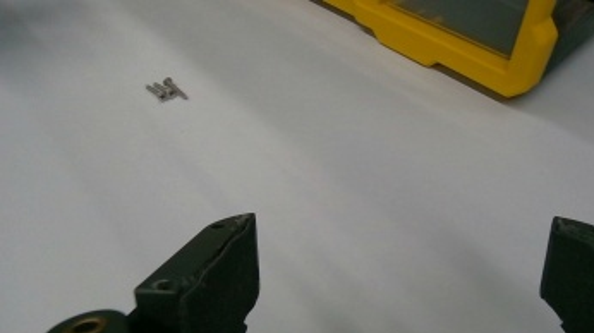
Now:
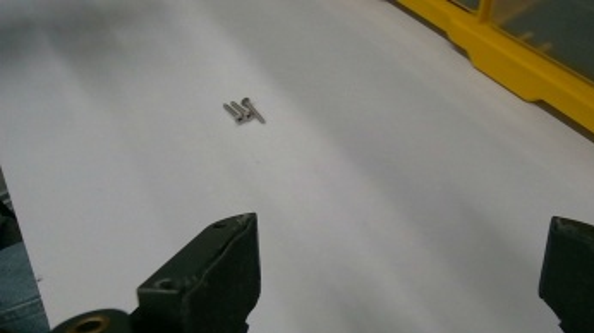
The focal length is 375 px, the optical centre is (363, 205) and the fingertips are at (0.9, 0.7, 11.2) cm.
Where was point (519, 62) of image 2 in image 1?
[415, 32]
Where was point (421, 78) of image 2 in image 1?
[333, 54]
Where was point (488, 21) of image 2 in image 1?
[387, 1]
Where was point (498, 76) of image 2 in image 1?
[401, 48]
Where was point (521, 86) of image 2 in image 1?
[420, 54]
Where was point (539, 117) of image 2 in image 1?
[438, 78]
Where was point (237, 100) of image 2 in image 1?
[159, 81]
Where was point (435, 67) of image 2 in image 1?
[346, 46]
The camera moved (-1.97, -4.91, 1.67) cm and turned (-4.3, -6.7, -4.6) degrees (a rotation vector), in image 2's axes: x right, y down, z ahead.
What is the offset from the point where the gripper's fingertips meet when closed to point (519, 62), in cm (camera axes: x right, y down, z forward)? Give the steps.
In image 1: (415, 32)
Lens distortion: small
With the camera's turn undone = (415, 32) rotated by (4.3, 6.7, 4.6) degrees = (480, -2)
Disparity in y = -2 - 62 = -64 px
Pixels from centre = -2 - 205 = -207 px
Depth = (focal length * move down - pixels from centre * move ahead) / disparity = (375 * (-4.91) - (-207) * 1.67) / (-64) = (-1841.25 - (-345.69)) / (-64) = -1495.56 / (-64) = 23.4 cm
Right of the camera ~ 9.8 cm
Down from the camera ~ -9.0 cm
From the fingertips = (right, down, depth) - fingertips = (9.8, -9.0, 23.4) - (0.9, 0.7, 11.2) = (8.9, -9.7, 12.2) cm
Would the fingertips close on that exact spot? no
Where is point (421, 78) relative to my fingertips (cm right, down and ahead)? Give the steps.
In image 1: (333, 54)
Lens distortion: small
With the camera's turn undone = (333, 54) rotated by (4.3, 6.7, 4.6) degrees = (390, 20)
Disparity in y = 20 - 78 = -58 px
Pixels from centre = 20 - 205 = -185 px
Depth = (focal length * move down - pixels from centre * move ahead) / disparity = (375 * (-4.91) - (-185) * 1.67) / (-58) = (-1841.25 - (-308.95)) / (-58) = -1532.3 / (-58) = 26.4 cm
Right of the camera = (x - centre x) * depth / focal length = (421 - 363) * 26.4 / 375 = 4.1 cm
Down from the camera = (y - centre y) * depth / focal length = (78 - 205) * 26.4 / 375 = -8.9 cm
From the fingertips = (right, down, depth) - fingertips = (4.1, -8.9, 26.4) - (0.9, 0.7, 11.2) = (3.2, -9.6, 15.2) cm
Would the fingertips close on that exact spot? no
